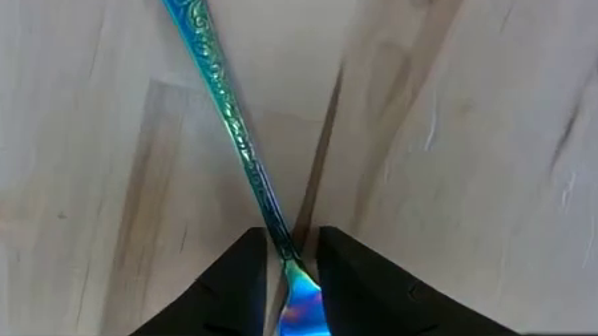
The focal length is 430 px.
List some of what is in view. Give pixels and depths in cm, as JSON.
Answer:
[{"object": "blue fork", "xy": [215, 86], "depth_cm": 9.9}]

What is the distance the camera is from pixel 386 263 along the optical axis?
0.283ft

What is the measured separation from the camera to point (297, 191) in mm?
105

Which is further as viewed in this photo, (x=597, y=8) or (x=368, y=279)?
(x=597, y=8)

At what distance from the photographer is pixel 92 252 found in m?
0.11

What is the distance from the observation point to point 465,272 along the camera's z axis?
0.11 metres

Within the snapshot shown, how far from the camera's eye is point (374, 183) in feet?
0.35

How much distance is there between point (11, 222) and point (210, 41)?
0.224 feet

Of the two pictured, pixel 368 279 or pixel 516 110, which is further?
pixel 516 110

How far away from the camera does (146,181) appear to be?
10.4 centimetres

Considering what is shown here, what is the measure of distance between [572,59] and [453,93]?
0.089 ft

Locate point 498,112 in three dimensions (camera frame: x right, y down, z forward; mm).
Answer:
(46, -13, 104)

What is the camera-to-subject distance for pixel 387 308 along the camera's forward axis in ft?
0.23

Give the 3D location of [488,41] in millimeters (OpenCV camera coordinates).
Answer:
(42, -28, 102)

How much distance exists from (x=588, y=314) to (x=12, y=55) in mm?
154

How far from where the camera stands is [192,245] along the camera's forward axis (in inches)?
4.19

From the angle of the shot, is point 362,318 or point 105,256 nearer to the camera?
point 362,318
